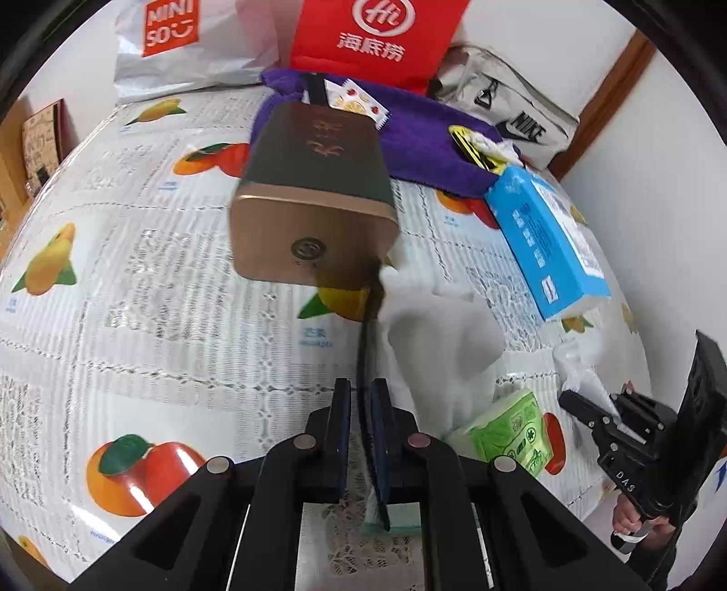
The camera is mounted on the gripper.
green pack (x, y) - (514,432)
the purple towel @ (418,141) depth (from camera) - 29.6 centimetres
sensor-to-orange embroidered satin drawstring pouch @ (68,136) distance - can't see any orange embroidered satin drawstring pouch
